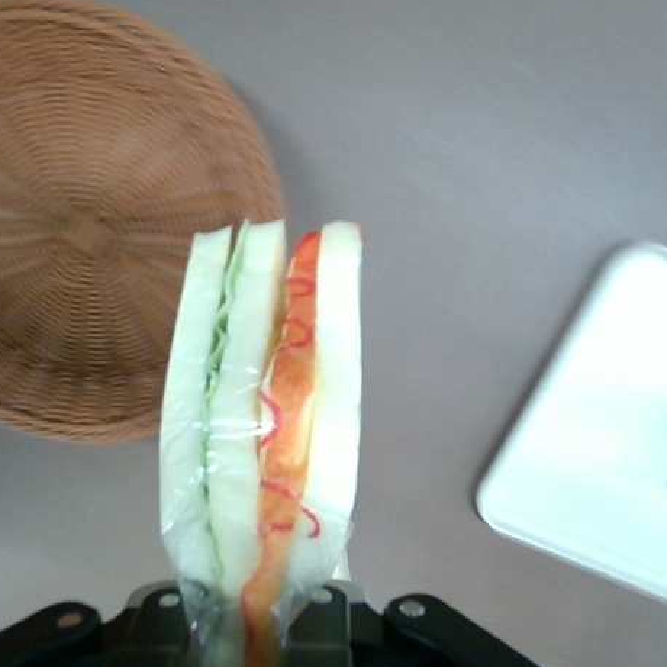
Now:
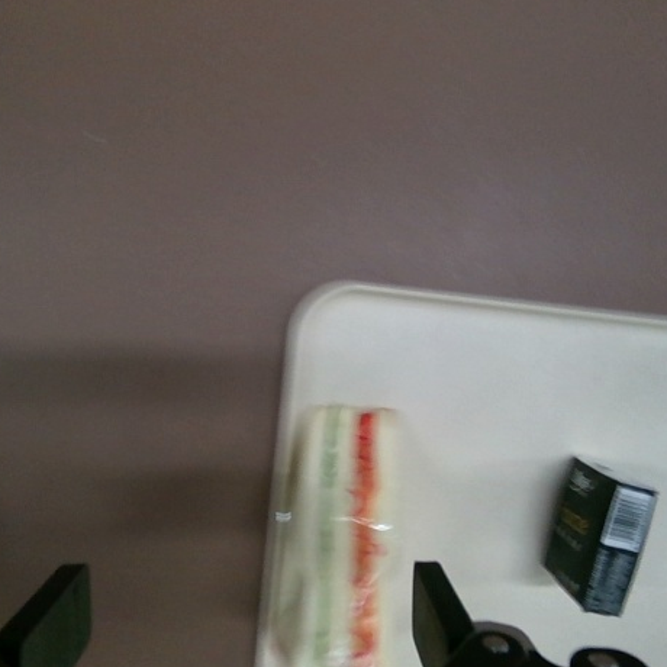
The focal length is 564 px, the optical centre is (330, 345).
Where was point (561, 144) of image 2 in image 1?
out of view
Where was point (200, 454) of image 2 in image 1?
[501, 332]
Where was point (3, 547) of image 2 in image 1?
hidden
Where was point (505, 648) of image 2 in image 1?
on the gripper
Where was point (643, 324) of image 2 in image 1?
out of view
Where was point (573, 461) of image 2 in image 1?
out of view
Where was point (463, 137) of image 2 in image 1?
out of view
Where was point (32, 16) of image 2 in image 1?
out of view
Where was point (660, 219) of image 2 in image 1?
out of view
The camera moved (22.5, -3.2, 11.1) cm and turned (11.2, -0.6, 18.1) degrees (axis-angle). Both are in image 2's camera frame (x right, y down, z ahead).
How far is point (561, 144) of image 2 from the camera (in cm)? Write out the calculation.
Match in image 1: out of view, so can't triangulate
Depth by eye ≈ 33.7 cm
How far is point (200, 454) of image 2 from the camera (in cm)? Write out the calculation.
Match in image 1: (501, 332)
Lens distortion: small
With the camera's turn undone = (501, 332) rotated by (-11.2, 0.6, -18.1) degrees = (513, 387)
Parallax in x = 513 − 200 = 313 px
Pixels from centre = 513 − 330 = 183 px
Depth = (focal length × move right − pixels from centre × move ahead) / parallax = (564 × 22.5 − 183 × 11.1) / 313 = (12690 − 2031.3) / 313 = 10658.7 / 313 = 34.1 cm
